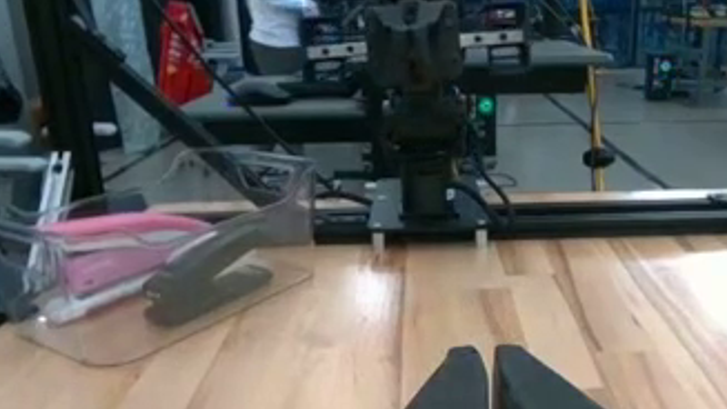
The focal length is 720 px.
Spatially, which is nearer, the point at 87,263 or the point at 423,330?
the point at 423,330

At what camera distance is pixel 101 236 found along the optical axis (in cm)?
61.9

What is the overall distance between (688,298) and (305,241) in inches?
14.55

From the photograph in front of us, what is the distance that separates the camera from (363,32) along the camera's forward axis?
0.620 metres

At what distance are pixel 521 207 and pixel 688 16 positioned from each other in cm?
509.6

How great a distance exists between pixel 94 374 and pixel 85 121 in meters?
0.323

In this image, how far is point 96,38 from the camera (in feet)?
2.409

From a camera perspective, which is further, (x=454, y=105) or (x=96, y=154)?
(x=96, y=154)

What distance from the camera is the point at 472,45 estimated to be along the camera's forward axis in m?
0.612

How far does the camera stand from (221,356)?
0.535 meters

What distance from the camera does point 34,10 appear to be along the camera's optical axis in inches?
28.36

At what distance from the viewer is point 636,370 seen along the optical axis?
1.566 feet

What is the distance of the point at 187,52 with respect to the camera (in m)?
4.736

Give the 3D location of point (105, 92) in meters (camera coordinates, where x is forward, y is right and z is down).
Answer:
(0.762, -0.259, -0.112)

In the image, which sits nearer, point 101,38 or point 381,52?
point 381,52

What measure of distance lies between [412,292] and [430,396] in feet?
1.814

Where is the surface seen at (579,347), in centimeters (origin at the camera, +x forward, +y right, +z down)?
(51.5, 16.0, 10.6)
